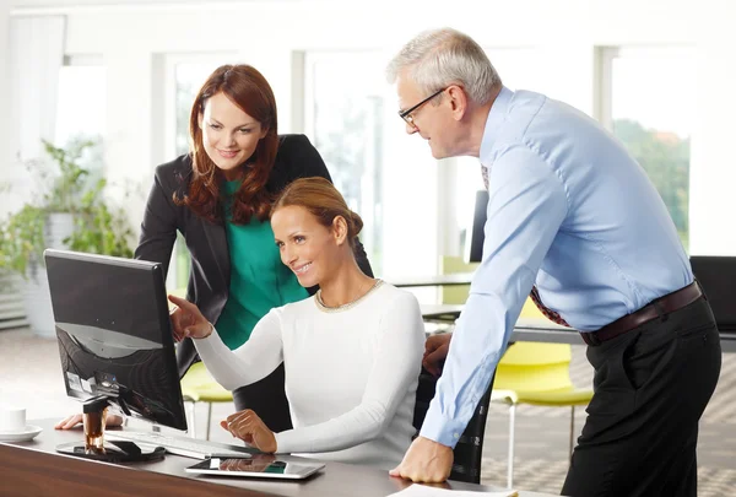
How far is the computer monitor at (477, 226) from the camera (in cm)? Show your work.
Edges: (483, 189), (472, 263)
Real size: about 38.7 cm
Size in the image = sqrt((483 - 472)^2 + (263 - 189)^2) = 75 px
Focal length: about 1160 px
Depth = focal length * real size / size in the image = 1160 * 38.7 / 75 = 598.6 cm
